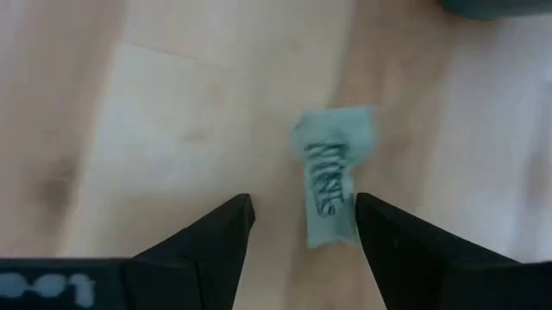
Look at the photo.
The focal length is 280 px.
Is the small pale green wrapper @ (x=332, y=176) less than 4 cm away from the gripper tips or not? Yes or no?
Yes.
